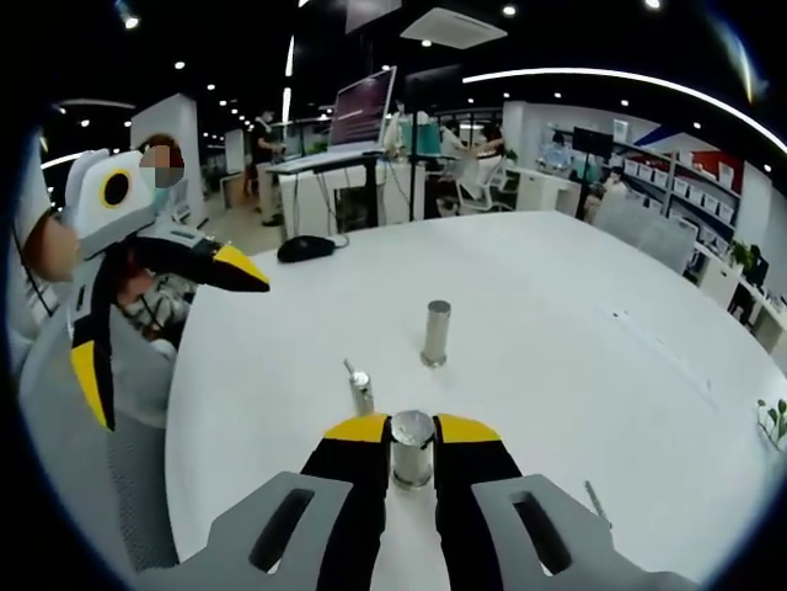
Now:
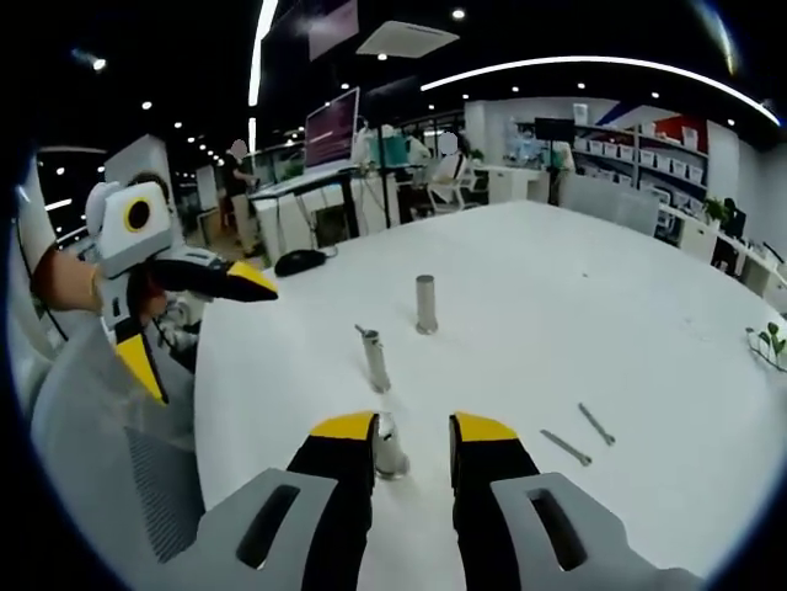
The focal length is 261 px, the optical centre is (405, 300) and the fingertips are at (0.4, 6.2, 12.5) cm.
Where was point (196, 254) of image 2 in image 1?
[181, 232]
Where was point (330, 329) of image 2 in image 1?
[328, 332]
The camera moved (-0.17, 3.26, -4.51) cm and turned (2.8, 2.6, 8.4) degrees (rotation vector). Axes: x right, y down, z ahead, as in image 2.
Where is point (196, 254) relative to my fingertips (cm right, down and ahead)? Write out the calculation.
In image 1: (181, 232)
Lens distortion: too large to triangulate
Depth by eye ≈ 17.3 cm
Right of the camera ≈ -18.6 cm
Down from the camera ≈ -4.1 cm
Offset = (right, down, depth) - fingertips = (-18.6, -4.1, 17.3) - (0.4, 6.2, 12.5) = (-19.0, -10.3, 4.8) cm
Would closing now pinch that exact spot? no
